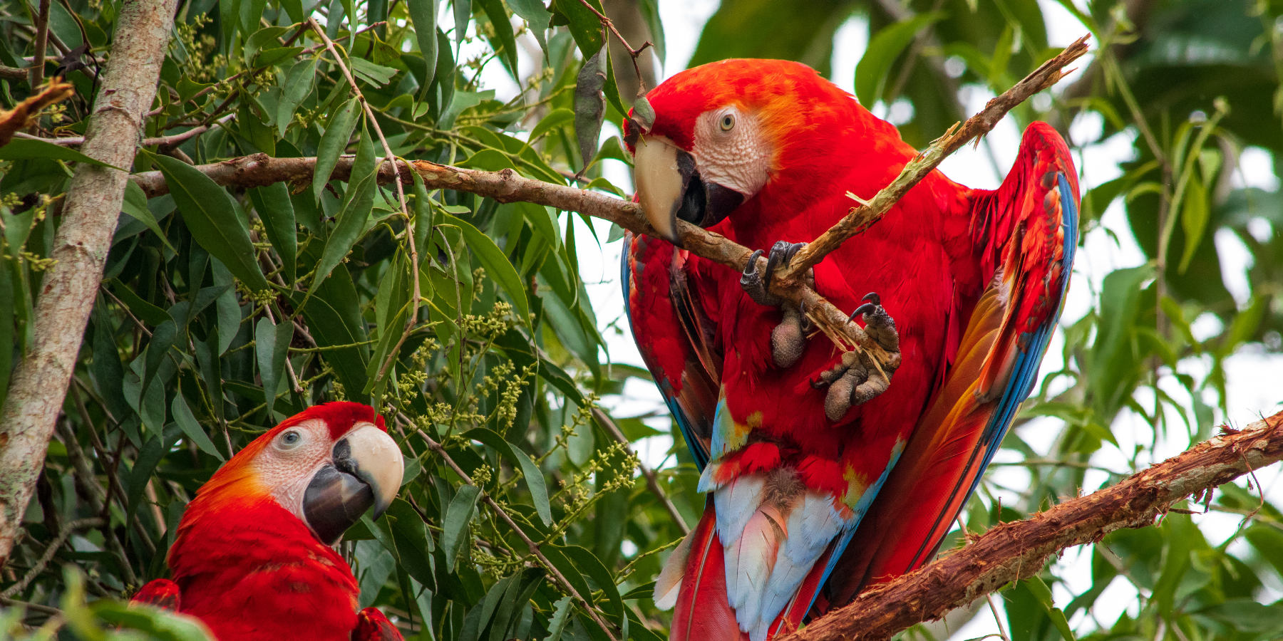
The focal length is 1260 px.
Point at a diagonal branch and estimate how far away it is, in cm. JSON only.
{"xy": [692, 235], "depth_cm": 78.1}
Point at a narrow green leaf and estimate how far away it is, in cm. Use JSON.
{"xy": [351, 211], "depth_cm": 69.4}
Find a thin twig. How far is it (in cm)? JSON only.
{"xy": [400, 200], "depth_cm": 69.9}
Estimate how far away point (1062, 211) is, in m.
0.853
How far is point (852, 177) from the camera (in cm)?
90.2
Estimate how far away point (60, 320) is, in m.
0.619
